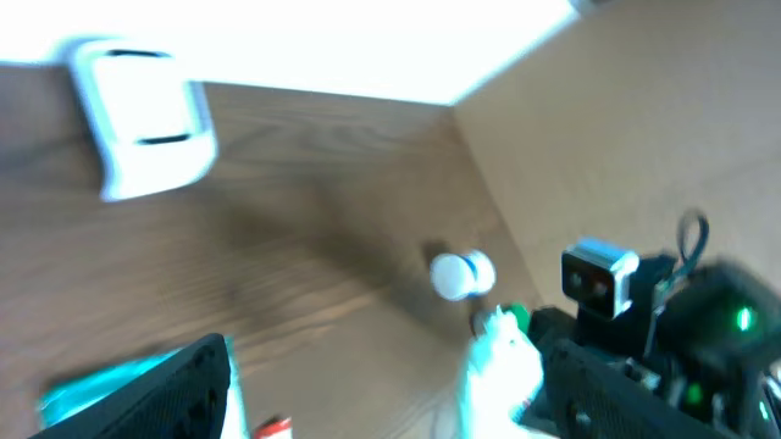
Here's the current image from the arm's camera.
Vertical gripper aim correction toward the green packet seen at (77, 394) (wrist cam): down
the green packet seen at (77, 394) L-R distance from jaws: 0.233 metres left
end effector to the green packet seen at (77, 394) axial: 0.131 metres
